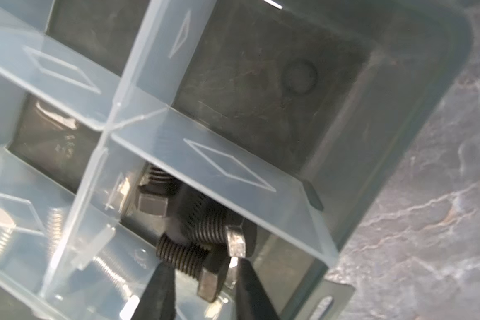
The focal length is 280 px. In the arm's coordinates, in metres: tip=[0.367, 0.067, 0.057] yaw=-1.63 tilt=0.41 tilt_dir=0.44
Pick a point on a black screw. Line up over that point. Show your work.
Black screw: at (209, 283)
Going straight down, the gripper lands at: (214, 241)
Error right in the image ≈ -0.001 m
Error up in the image ≈ -0.015 m
Image right, in the arm's axes = (cos(yaw), sin(yaw)) = (cos(-1.63), sin(-1.63)) = (-0.059, -0.998)
Image up, in the arm's axes = (-sin(yaw), cos(yaw)) = (0.998, -0.059)
Move = error right × image right + error up × image up = -0.001 × (-0.059, -0.998) + (-0.015) × (0.998, -0.059) = (-0.015, 0.002) m
New position = tip + move = (0.367, 0.067) + (-0.015, 0.002) = (0.352, 0.069) m
Length of the move = √((-0.015)² + 0.002²) = 0.015 m
Lined up to begin with (within 0.02 m)? 0.015 < 0.02, so yes
